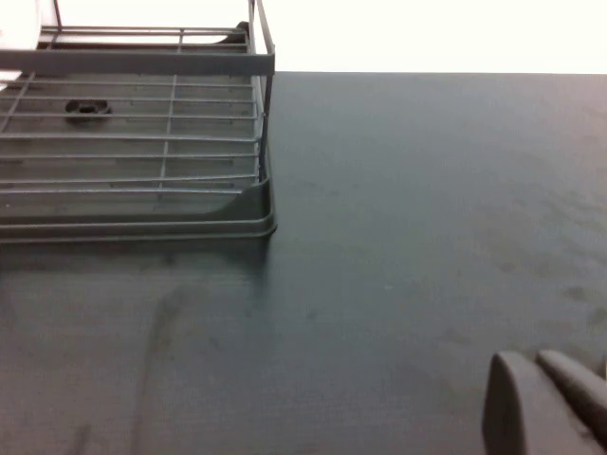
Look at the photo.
| rack pixel | [141, 142] |
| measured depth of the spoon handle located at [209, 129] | Not visible |
| the surface at [93, 347] range from camera | 32.2 cm |
